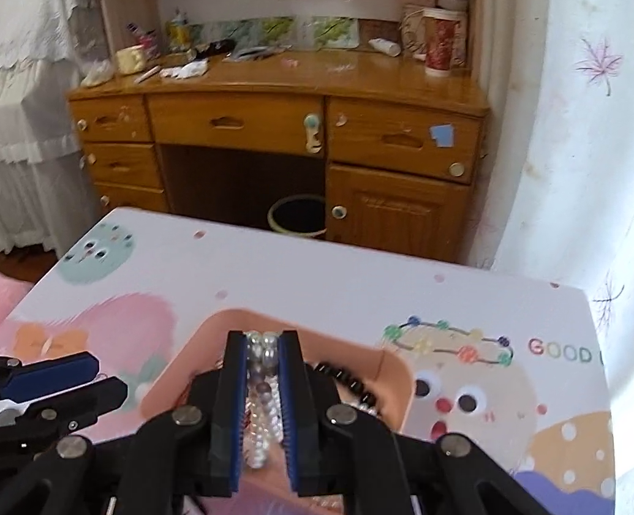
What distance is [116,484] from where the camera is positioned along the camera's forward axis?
5.7 cm

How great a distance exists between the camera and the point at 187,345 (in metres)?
0.278

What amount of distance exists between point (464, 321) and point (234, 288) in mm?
241

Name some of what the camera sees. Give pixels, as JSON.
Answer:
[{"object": "pearl necklace", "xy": [263, 408]}]

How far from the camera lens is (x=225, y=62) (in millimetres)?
958

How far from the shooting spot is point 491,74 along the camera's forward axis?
67.7 centimetres

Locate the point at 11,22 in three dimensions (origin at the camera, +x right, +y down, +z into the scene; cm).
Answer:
(-111.6, -89.8, 84.4)

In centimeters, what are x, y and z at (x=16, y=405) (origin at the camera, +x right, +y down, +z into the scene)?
(-28.3, 15.1, 25.6)

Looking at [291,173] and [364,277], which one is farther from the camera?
[291,173]

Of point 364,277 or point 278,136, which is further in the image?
point 278,136

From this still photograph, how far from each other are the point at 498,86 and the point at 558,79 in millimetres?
360

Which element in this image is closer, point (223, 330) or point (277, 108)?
point (223, 330)

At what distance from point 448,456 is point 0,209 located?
1823 millimetres

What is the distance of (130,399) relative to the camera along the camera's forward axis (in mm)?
282

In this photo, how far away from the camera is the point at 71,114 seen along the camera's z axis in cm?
94.5

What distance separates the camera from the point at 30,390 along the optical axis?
0.451ft

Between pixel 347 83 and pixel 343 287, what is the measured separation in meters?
0.541

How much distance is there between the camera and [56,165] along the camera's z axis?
3.430 feet
